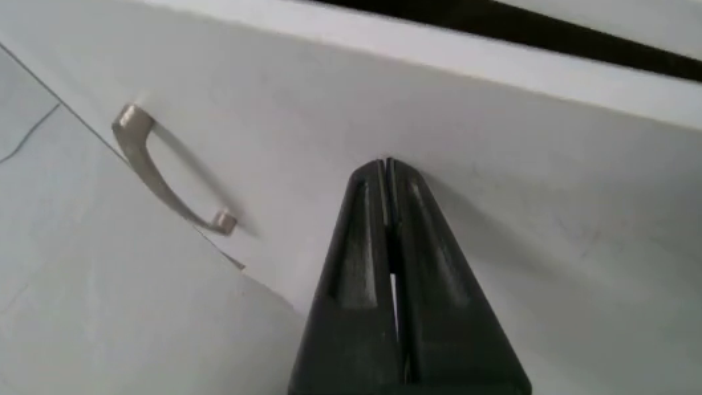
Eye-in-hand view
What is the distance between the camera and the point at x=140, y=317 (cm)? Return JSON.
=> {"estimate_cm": 99.7}
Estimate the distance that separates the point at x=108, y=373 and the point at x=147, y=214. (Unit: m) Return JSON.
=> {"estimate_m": 0.372}
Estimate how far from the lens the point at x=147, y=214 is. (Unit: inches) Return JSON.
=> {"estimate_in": 43.2}
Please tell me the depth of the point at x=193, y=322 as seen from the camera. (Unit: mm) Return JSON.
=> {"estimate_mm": 978}
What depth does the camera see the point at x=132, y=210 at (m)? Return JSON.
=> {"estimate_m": 1.107}
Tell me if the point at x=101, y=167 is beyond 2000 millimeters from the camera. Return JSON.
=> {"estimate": false}
